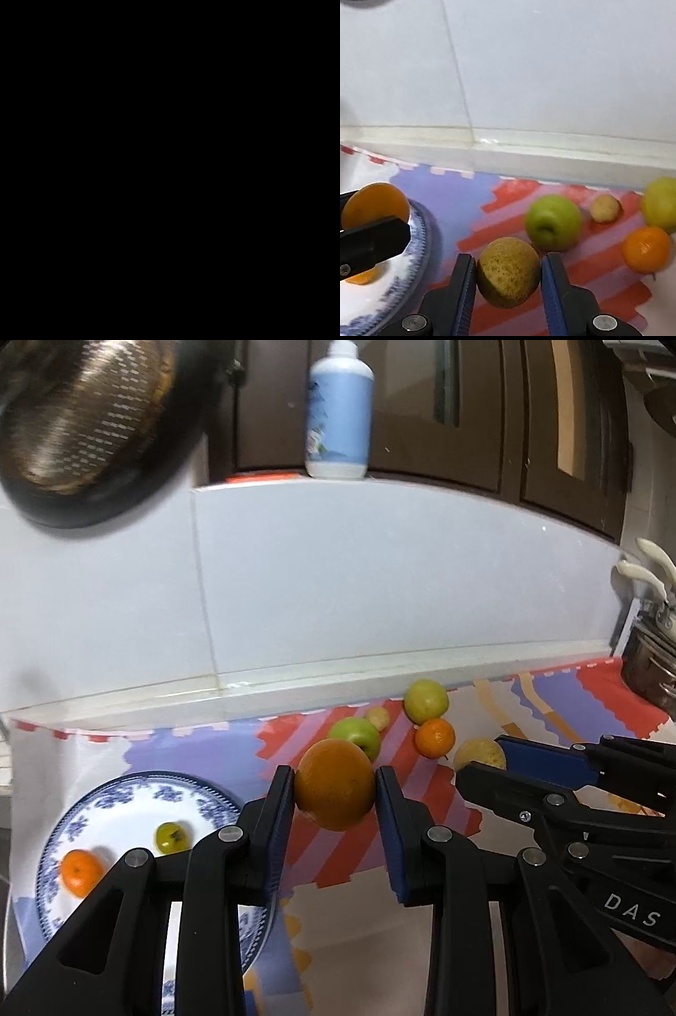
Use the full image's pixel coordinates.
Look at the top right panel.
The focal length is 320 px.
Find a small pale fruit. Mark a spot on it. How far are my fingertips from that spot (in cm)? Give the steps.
Where the fingertips would meet: pixel (511, 264), depth: about 12.9 cm
Small pale fruit: pixel (604, 209), depth: about 28.4 cm
Ahead = object depth - fingertip depth = 28.4 - 12.9 = 15.5 cm
Right of the fingertips: about 8.7 cm
Down from the fingertips: about -0.6 cm
Distance = sqrt(ahead^2 + right^2 + down^2) = sqrt(15.5^2 + 8.7^2 + (-0.6)^2) = 17.8 cm
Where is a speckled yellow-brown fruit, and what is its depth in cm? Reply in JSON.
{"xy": [507, 272], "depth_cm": 11.3}
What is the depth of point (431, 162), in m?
0.402
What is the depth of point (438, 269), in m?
0.280
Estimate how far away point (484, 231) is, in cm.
31.2
